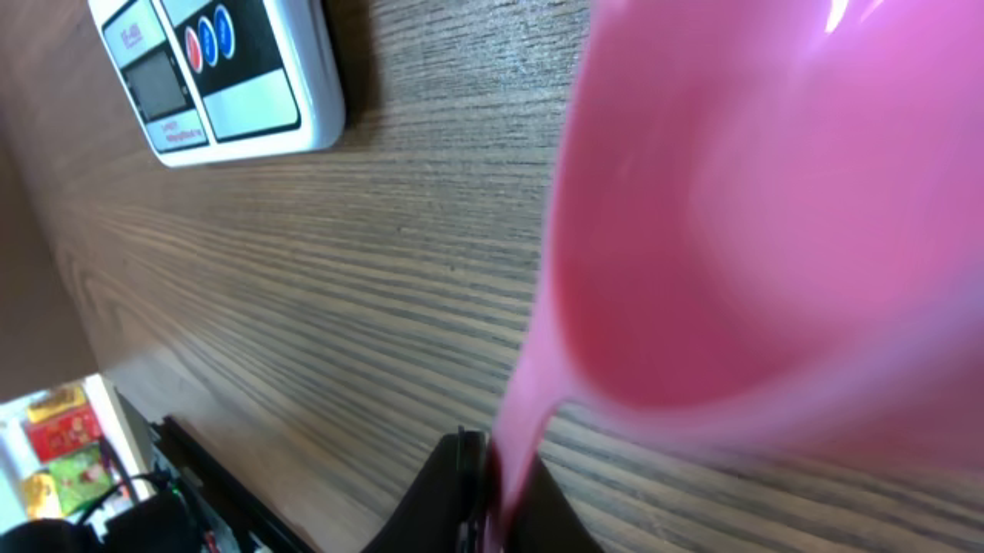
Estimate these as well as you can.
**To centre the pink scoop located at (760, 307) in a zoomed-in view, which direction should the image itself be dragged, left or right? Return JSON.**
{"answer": "left"}

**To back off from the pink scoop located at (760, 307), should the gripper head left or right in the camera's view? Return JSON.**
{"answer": "left"}

